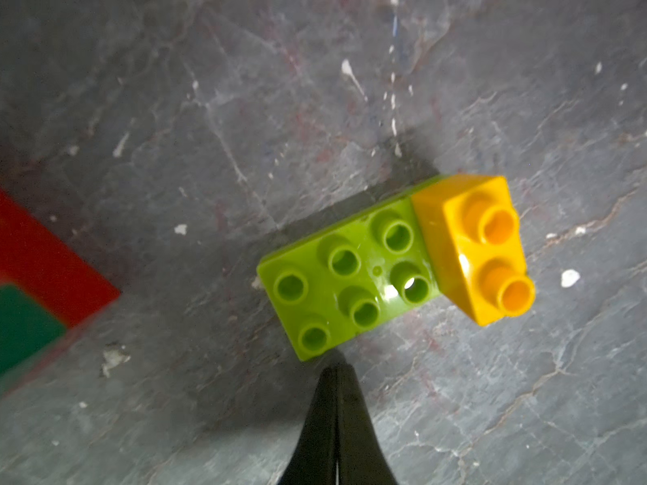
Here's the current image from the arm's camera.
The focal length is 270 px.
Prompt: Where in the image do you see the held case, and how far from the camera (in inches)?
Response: I can't tell, because I don't see any held case.

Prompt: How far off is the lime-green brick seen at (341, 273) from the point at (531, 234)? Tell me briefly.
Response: That's roughly 3 inches.

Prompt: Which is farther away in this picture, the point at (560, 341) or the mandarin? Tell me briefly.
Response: This photo doesn't show any mandarin.

